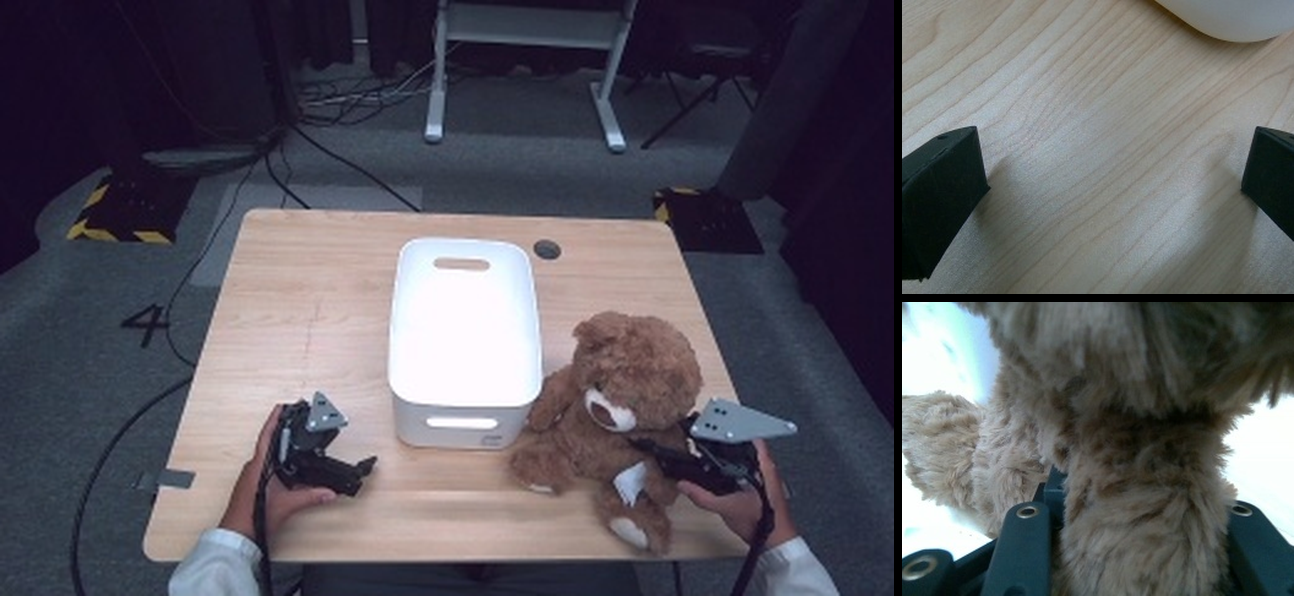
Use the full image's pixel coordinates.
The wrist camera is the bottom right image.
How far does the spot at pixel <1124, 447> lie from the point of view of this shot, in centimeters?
6.9 cm from the camera.

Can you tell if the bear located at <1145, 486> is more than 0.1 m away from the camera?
no

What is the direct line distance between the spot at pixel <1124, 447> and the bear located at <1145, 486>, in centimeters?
roughly 1.1 cm

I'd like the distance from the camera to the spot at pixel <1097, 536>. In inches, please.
Approximately 2.5 in.

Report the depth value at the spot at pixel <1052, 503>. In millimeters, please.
The spot at pixel <1052, 503> sits about 76 mm away.

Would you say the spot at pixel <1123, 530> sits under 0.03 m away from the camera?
no

